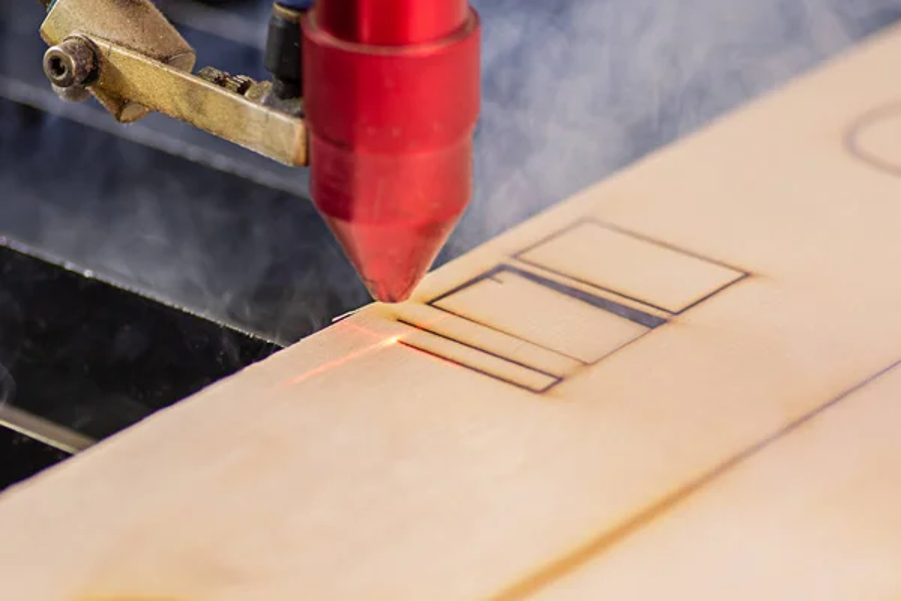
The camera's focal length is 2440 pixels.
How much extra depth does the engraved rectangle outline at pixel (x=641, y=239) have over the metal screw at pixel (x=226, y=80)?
How much farther the engraved rectangle outline at pixel (x=641, y=239) is than the metal screw at pixel (x=226, y=80) from the camera: 75 mm.

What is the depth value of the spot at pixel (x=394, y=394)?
The camera depth at the spot at pixel (x=394, y=394) is 354 mm.

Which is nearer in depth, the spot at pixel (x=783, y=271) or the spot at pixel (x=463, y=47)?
When the spot at pixel (x=783, y=271) and the spot at pixel (x=463, y=47) are compared by distance to the camera, the closer is the spot at pixel (x=463, y=47).

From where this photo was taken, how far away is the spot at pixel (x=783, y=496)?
Along the camera's viewing axis, the spot at pixel (x=783, y=496) is 337 mm out.

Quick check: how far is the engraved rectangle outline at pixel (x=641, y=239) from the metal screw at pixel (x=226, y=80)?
Going straight from the engraved rectangle outline at pixel (x=641, y=239) to the metal screw at pixel (x=226, y=80) covers 99 mm.

